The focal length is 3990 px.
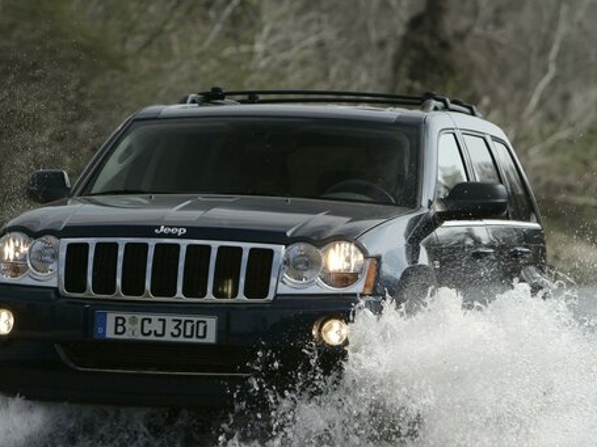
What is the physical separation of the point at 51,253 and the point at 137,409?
939 millimetres

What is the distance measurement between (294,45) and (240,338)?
52.8m

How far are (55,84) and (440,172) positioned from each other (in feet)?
109

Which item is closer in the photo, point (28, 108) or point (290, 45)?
point (28, 108)

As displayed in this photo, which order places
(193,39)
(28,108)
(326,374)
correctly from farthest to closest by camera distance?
(193,39), (28,108), (326,374)

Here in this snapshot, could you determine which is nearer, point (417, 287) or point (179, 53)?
point (417, 287)

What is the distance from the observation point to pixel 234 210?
58.2 ft

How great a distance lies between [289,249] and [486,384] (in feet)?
4.00

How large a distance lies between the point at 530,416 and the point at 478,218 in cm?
225

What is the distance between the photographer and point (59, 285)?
1721 cm

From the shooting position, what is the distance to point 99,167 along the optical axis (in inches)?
803

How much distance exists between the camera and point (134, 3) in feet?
193

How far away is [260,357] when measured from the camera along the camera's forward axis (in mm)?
16560

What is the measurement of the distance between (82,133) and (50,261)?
3469 centimetres

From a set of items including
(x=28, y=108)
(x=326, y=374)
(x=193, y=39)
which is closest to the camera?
(x=326, y=374)

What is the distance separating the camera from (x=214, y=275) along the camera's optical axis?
1681cm

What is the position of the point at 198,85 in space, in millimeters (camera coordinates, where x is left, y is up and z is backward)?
(1459, 2016, -58438)

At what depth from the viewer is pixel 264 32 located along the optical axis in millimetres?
65509

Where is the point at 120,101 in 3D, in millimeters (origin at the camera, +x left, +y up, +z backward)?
(2418, 1654, -54119)

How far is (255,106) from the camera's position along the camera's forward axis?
818 inches

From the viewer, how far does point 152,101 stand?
56.3m

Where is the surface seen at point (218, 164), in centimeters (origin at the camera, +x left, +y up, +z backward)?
(40, 29, -1983)

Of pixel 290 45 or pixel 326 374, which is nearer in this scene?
pixel 326 374
